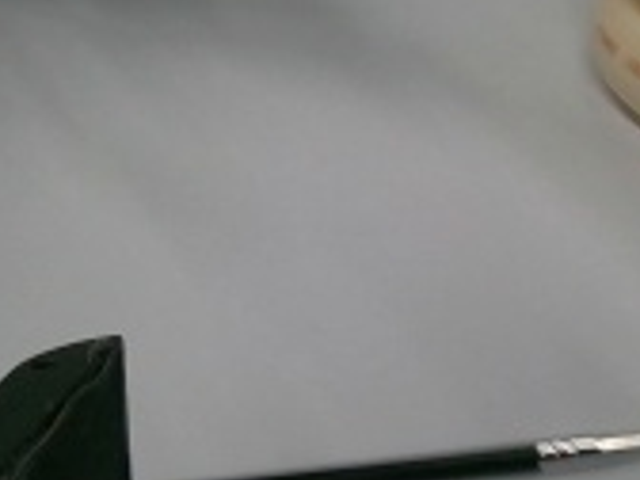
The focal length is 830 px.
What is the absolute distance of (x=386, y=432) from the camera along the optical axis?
0.601ft

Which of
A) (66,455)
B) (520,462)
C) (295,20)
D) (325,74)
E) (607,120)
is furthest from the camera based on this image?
(295,20)

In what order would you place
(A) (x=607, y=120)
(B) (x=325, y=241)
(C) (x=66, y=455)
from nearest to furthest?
1. (C) (x=66, y=455)
2. (B) (x=325, y=241)
3. (A) (x=607, y=120)

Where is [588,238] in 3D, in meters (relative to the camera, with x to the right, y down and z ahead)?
(0.071, 0.000, 0.218)

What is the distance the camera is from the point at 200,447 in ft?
0.609

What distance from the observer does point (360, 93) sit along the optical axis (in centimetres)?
27.1

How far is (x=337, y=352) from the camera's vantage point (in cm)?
20.0

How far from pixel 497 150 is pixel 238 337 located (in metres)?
0.096

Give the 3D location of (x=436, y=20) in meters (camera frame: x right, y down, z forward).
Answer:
(0.040, -0.075, 0.296)

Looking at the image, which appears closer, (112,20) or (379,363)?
(379,363)

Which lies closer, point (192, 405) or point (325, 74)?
point (192, 405)

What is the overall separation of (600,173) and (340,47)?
10.2 centimetres

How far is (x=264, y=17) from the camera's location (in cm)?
30.8

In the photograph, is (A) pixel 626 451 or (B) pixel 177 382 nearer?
(A) pixel 626 451

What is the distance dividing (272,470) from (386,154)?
0.353ft

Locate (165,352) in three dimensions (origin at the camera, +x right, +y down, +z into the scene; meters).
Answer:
(-0.038, 0.028, 0.205)

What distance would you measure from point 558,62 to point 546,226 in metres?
0.075

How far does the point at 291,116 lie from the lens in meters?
0.266

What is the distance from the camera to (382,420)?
0.185m

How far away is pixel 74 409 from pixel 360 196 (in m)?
0.164

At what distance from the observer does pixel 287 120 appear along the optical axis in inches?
10.45

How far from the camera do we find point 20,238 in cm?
24.0

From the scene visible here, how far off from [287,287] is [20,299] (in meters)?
0.072
